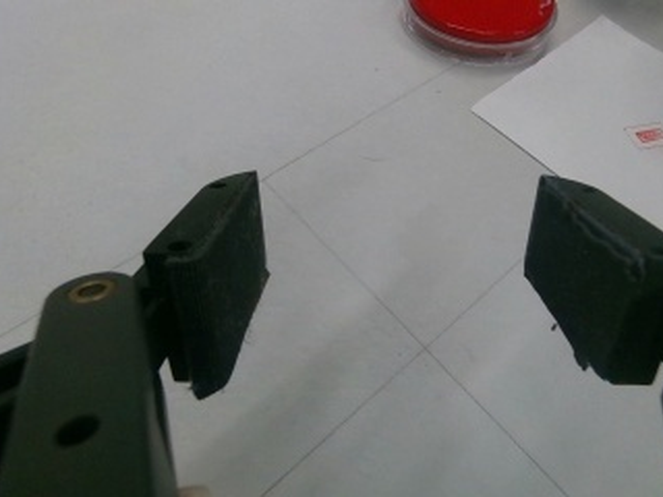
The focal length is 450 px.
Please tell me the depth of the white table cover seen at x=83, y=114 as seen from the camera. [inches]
8.1 inches.
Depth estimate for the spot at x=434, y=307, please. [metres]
0.155 metres.
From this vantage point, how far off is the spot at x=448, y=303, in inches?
6.1 inches.
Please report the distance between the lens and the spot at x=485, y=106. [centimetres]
20.4 centimetres.
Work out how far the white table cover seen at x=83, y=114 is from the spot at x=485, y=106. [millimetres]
181 millimetres.
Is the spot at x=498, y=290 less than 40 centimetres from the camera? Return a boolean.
True
